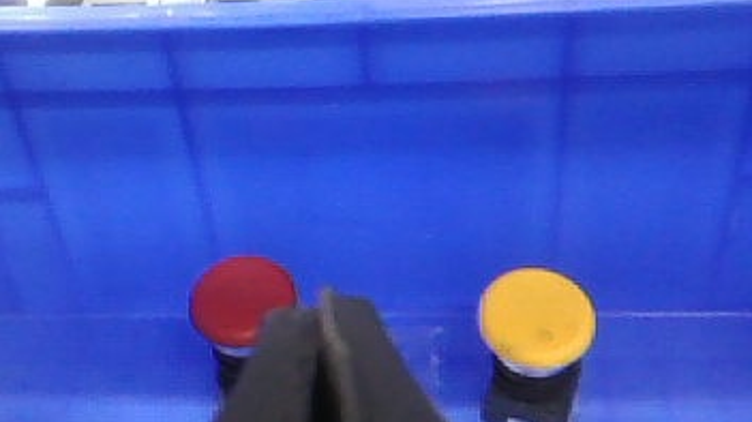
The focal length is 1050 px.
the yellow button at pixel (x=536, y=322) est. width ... 3.8 cm
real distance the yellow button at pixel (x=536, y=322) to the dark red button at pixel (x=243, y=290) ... 10.4 cm
